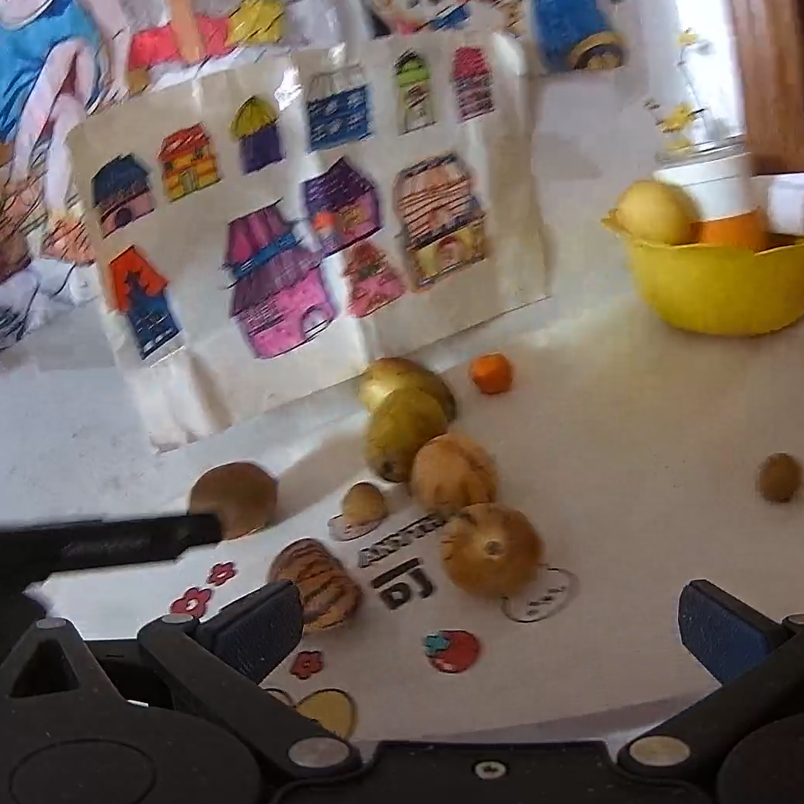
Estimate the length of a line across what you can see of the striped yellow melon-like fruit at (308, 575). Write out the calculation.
True size ≈ 4.8 cm
Opposite edges: (287, 546), (343, 623)
Size in pixels = √((343 - 287)² + (623 - 546)²) = 95 px
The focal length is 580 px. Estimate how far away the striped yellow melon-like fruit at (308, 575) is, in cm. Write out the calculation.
Distance from the camera = focal length × true size / size in pixels = 580 × 4.8 / 95 = 29.3 cm
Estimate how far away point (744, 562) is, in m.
0.278
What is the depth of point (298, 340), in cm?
42.2
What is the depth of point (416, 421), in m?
0.367
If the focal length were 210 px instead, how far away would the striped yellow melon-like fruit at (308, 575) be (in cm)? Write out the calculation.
Distance from the camera = focal length × true size / size in pixels = 210 × 4.8 / 95 = 10.6 cm
